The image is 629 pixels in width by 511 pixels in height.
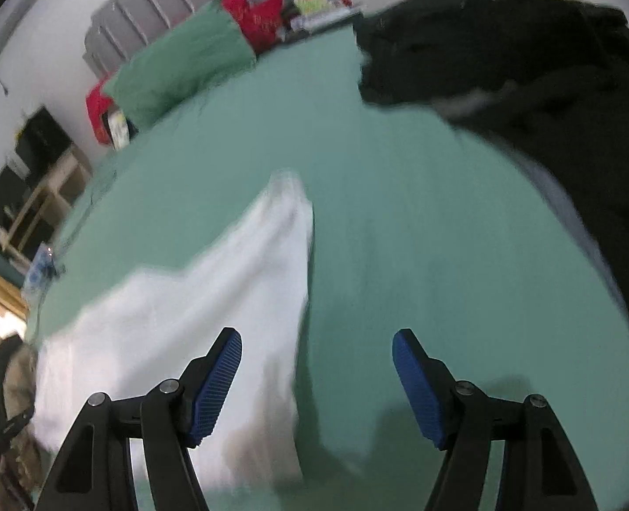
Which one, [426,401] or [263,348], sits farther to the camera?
[263,348]

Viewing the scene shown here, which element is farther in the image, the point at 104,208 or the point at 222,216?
the point at 104,208

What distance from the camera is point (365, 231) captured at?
0.628ft

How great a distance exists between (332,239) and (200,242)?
0.472 ft

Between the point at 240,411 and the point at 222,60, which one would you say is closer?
the point at 240,411

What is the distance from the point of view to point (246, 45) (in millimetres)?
720

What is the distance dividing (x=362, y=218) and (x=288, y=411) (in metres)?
0.142

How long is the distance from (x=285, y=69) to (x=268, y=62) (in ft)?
0.729

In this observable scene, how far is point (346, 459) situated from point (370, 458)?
0.043 feet

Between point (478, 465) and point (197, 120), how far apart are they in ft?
2.370

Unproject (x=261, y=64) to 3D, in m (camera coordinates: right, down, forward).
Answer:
(-0.169, -0.615, 0.702)

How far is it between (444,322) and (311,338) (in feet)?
0.262

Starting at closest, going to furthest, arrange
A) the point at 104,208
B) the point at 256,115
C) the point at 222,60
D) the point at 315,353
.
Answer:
the point at 315,353 → the point at 256,115 → the point at 104,208 → the point at 222,60

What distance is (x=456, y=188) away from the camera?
181mm

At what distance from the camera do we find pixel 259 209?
23.2 cm

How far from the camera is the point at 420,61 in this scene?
0.673 ft

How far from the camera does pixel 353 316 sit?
160 mm

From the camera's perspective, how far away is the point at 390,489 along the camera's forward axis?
0.309 ft

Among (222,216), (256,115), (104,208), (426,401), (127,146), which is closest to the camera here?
(426,401)

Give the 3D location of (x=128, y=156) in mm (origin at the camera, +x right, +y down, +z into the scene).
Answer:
(-660, -358, 748)

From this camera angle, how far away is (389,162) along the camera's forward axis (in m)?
0.223

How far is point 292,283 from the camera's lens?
182mm

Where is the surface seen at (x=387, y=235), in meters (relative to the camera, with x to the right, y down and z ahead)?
(0.051, -0.014, 0.183)
